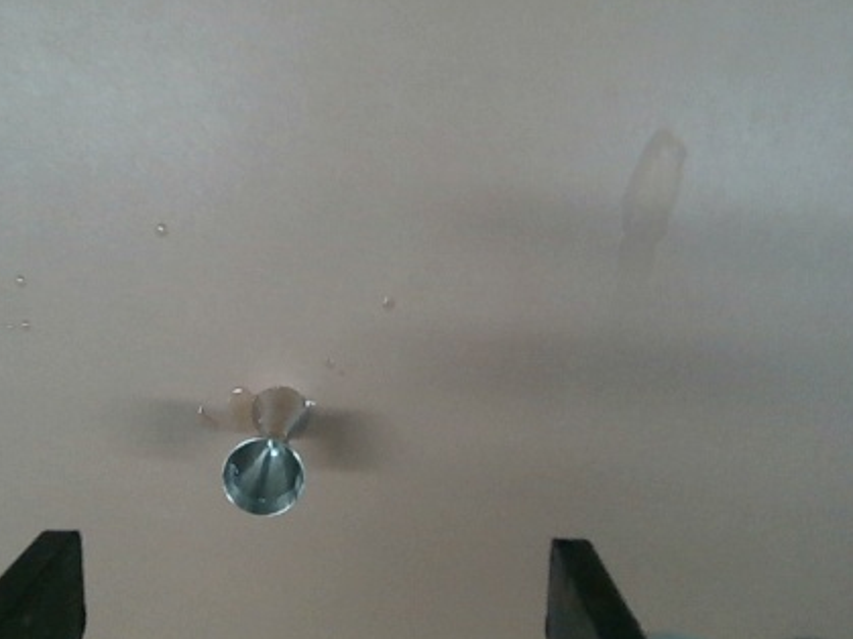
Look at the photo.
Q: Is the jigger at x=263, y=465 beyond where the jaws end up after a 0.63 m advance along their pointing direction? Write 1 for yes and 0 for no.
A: 0
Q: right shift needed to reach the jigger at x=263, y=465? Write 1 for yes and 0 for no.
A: 0
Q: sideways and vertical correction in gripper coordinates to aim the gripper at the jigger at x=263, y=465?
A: left: 0.050 m and down: 0.075 m
